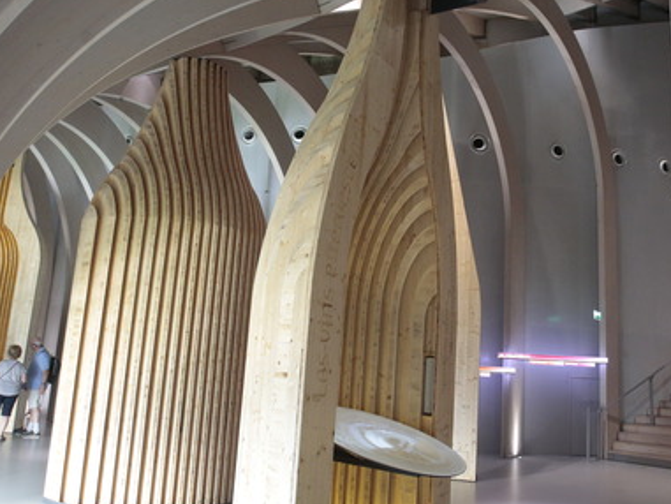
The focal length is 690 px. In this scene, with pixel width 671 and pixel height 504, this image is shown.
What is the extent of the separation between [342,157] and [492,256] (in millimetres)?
8265

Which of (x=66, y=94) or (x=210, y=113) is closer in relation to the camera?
(x=66, y=94)

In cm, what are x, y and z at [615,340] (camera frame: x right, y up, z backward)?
(507, -161, -1210)

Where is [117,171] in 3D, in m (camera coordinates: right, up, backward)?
(-2.20, 0.82, -7.11)

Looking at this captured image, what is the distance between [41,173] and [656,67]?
12.6 meters

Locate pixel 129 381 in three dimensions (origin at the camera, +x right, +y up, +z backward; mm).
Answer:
(-1949, -1232, -6667)

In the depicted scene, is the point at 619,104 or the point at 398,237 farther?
the point at 619,104

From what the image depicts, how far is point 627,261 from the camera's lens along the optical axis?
42.0 feet

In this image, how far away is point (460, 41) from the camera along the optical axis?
10.9m

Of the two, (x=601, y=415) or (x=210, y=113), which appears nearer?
(x=210, y=113)

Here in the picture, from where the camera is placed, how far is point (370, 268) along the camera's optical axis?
6.30m

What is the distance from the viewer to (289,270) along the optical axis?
4669mm

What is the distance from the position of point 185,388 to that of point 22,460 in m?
3.86

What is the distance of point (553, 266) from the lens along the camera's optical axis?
41.4 feet

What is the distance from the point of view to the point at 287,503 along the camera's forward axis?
167 inches

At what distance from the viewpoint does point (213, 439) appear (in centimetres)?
690

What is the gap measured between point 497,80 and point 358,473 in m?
9.38

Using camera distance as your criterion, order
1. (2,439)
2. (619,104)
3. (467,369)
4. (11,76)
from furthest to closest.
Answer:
1. (619,104)
2. (2,439)
3. (467,369)
4. (11,76)

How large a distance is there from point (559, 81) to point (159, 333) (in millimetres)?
9799

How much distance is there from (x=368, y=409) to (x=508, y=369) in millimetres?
6087

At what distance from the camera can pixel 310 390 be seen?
14.3ft

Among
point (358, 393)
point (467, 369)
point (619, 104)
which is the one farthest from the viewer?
point (619, 104)

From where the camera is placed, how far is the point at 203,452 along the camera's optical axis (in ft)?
22.5
